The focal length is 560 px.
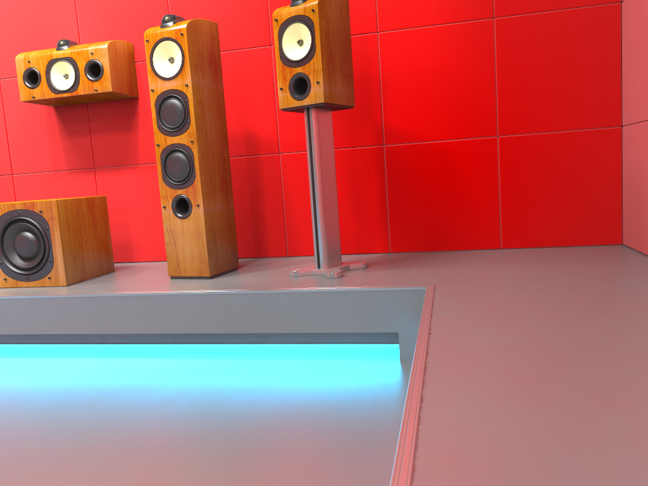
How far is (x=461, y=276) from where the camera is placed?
197cm

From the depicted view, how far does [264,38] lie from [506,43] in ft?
3.57

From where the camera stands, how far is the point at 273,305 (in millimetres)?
1944

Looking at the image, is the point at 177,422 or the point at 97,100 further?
the point at 97,100

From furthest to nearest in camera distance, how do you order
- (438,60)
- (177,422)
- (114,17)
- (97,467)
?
(114,17) > (438,60) > (177,422) > (97,467)

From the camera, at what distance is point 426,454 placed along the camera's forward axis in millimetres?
758

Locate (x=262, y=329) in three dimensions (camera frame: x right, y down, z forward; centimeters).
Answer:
(-22, 30, 197)

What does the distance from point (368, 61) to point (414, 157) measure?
19.0 inches

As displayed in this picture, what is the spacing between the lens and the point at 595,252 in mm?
2259

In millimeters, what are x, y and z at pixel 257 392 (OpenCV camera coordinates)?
(-199, 449, 1685)

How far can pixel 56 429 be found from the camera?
1517 mm

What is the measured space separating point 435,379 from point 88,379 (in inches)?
53.4

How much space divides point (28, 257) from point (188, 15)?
1335 millimetres

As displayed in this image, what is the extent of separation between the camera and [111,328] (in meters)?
2.09

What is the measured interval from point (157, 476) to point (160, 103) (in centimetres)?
148

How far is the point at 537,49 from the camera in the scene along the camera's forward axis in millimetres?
2380

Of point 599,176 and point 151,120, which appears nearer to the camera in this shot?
point 599,176

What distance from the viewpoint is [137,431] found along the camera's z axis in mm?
1470

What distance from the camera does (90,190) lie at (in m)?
2.93

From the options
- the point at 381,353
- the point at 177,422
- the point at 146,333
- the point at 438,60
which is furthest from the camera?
the point at 438,60

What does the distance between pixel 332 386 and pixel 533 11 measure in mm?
1781

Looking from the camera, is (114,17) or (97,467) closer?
(97,467)

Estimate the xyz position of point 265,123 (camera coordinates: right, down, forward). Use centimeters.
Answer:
(-28, -57, 268)
